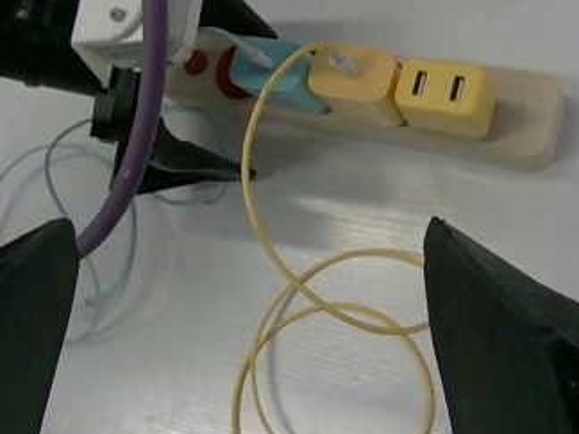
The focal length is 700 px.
Operator: For a viewer looking at a mirror reflection of this photo, which item sits on the left-hand side, the power strip seen at 520,141 or the teal charger seen at 290,91?
Robot: the power strip
Operator: A vertical line sweeps across the photo from right to left. Which does it reach last, the teal charger seen at 290,91 or the power strip seen at 520,141?
Robot: the teal charger
